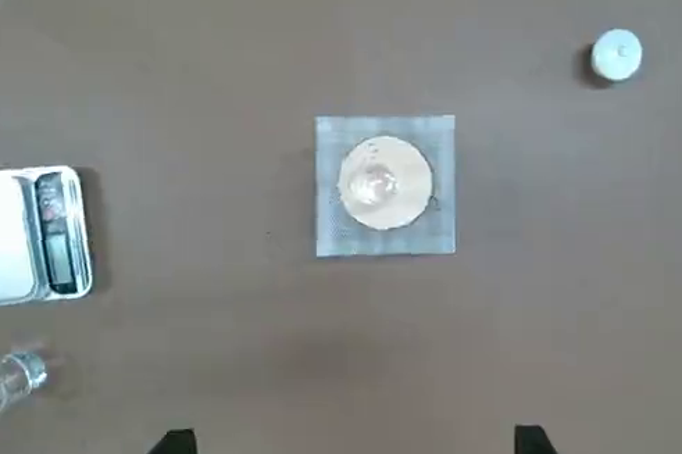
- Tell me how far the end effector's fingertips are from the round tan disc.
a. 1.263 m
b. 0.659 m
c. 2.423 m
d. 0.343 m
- d
